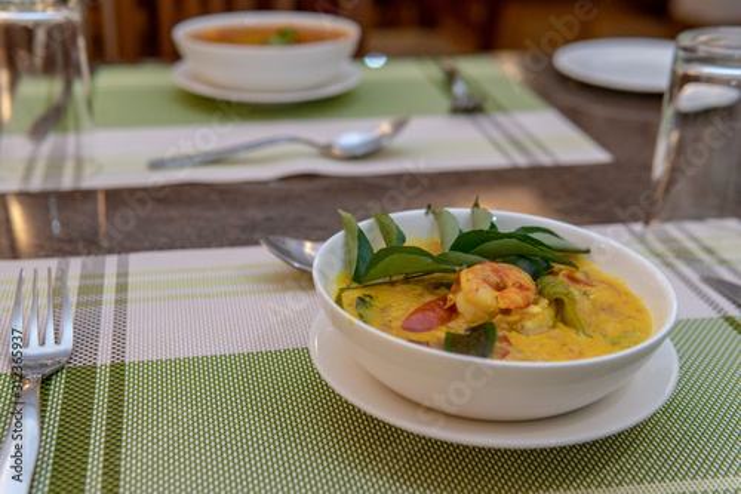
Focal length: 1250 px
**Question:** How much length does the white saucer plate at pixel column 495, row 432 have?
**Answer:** 146 mm.

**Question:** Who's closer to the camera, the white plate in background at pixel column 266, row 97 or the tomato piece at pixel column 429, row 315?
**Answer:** The tomato piece.

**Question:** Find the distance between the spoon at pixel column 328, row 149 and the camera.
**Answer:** 933 mm.

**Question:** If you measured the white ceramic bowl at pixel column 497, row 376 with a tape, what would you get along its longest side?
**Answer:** 144 mm.

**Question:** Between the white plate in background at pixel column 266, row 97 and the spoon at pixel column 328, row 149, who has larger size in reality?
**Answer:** The spoon.

